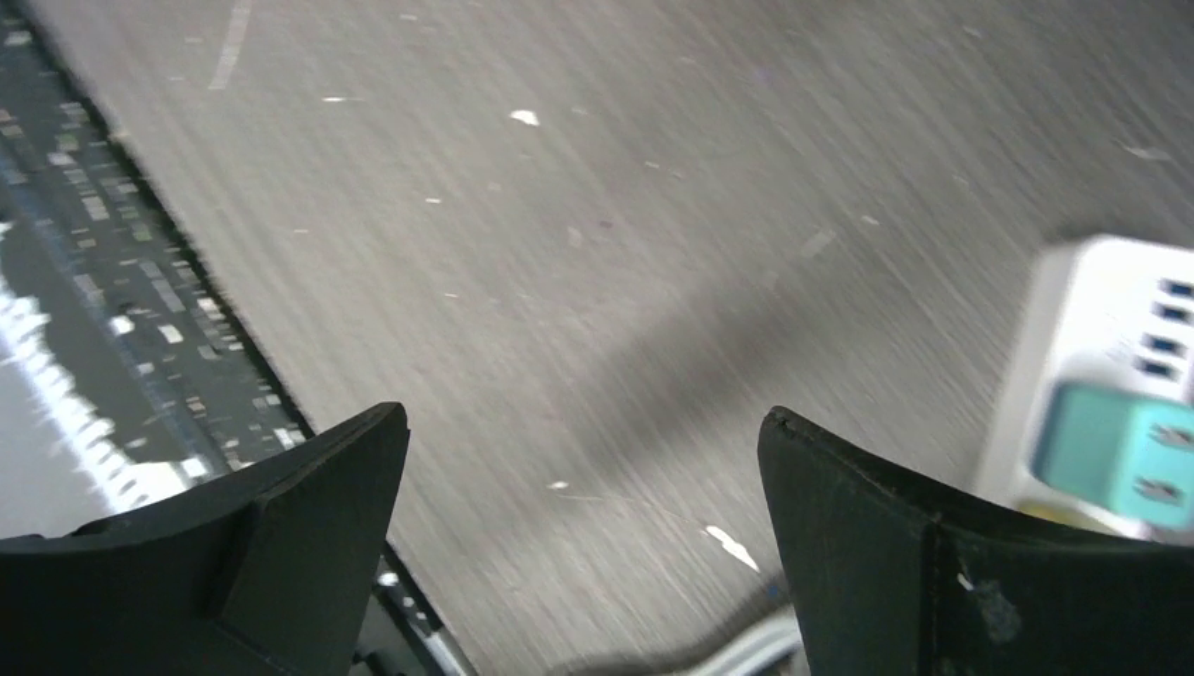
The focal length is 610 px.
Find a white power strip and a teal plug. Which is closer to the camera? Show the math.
White power strip: pixel (1100, 338), depth: about 23.3 cm
Teal plug: pixel (1113, 458), depth: about 19.9 cm
Compare the depths: 19.9 < 23.3
Closer: teal plug
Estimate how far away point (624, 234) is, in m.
0.295
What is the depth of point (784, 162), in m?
0.280
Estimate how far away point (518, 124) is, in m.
0.302
